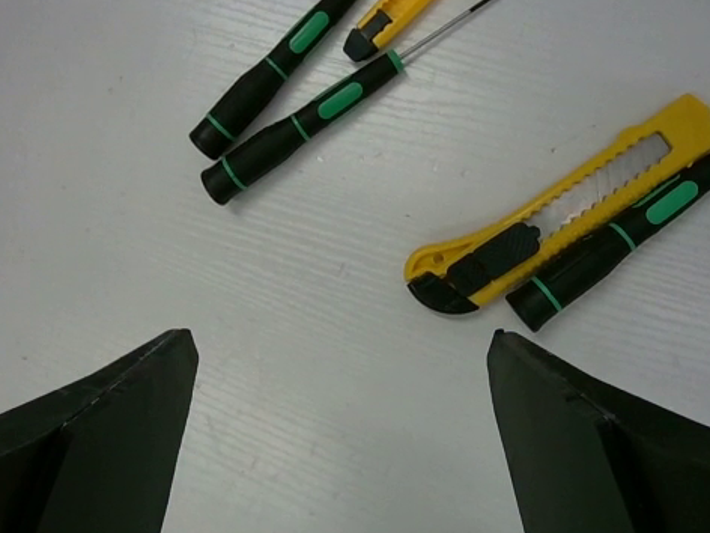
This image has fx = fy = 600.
Operator: Figure out whether the yellow utility knife at (569, 211) or the surface at (57, 444) is nearer the camera.
Robot: The surface at (57, 444).
Operator: Work out how far the yellow utility knife at (569, 211) is from the surface at (680, 487).
Robot: 179 mm.
Operator: Between the screwdriver at (629, 238) and the surface at (232, 53), which is nearer the lens?
Robot: The screwdriver at (629, 238).
Operator: What's the camera depth reading for the surface at (524, 204)?
Robot: 236 mm.
Operator: Work out how far the surface at (680, 487) is from the camera's viewpoint.
Robot: 64 mm.
Operator: From the camera's point of view, is the surface at (220, 44) more than 160 mm away?
Robot: Yes.
Operator: Guess how far the surface at (170, 187) is from the lens.
Robot: 270 mm.
